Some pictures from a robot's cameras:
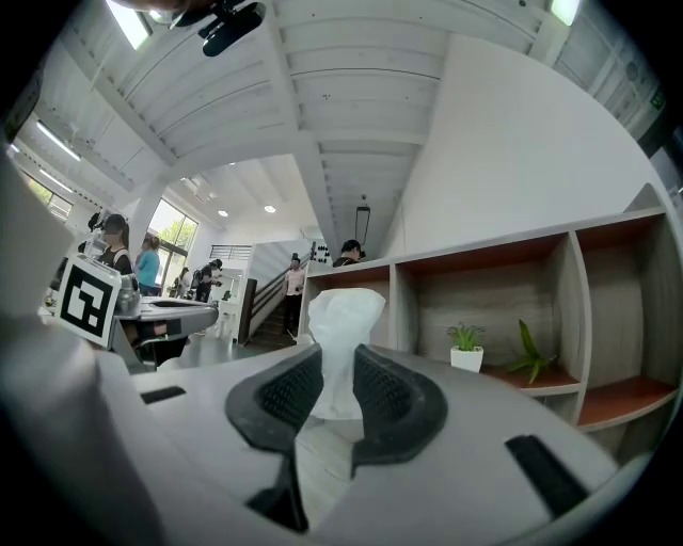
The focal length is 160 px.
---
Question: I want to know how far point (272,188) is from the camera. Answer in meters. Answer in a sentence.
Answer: The z-distance from the camera to point (272,188) is 5.71 m.

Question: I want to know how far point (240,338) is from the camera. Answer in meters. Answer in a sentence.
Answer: The distance between the camera and point (240,338) comes out to 2.58 m.

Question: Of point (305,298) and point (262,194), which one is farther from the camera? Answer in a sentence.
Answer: Of point (262,194) and point (305,298), the more distant from the viewpoint is point (262,194).

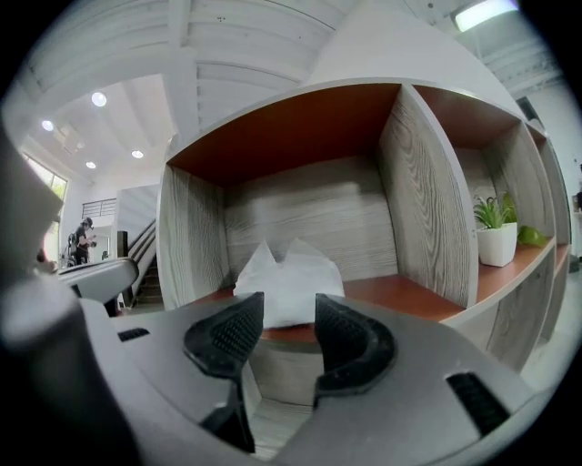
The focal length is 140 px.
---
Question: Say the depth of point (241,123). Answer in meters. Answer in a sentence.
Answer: The distance from the camera to point (241,123) is 0.12 m.

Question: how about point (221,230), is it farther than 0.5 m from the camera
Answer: No.

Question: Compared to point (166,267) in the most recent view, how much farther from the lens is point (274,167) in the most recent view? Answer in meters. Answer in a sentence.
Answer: The distance from the camera to point (274,167) in the most recent view minus the distance to point (166,267) in the most recent view comes out to 0.09 m.

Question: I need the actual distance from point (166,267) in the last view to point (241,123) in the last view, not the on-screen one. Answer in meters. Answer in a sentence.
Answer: The distance separating point (166,267) in the last view and point (241,123) in the last view is roughly 0.19 m.

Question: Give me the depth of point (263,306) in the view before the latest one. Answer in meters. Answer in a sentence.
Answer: Looking through the camera, point (263,306) in the view before the latest one is about 3.37 m away.

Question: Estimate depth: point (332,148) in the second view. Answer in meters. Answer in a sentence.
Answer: Point (332,148) in the second view is at a depth of 0.19 m.

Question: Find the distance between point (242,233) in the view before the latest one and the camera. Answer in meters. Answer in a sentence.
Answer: The distance between the camera and point (242,233) in the view before the latest one comes out to 7.81 m.

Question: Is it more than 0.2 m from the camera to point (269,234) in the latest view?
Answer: Yes.

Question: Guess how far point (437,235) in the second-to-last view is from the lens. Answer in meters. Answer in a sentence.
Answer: The z-distance from the camera to point (437,235) in the second-to-last view is 1.13 m.

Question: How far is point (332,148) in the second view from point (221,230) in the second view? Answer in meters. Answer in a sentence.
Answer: A straight line from point (332,148) in the second view to point (221,230) in the second view would be 0.25 m long.

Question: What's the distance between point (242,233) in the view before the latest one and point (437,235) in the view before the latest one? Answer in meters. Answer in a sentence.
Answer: Point (242,233) in the view before the latest one and point (437,235) in the view before the latest one sit about 9.12 m from each other.

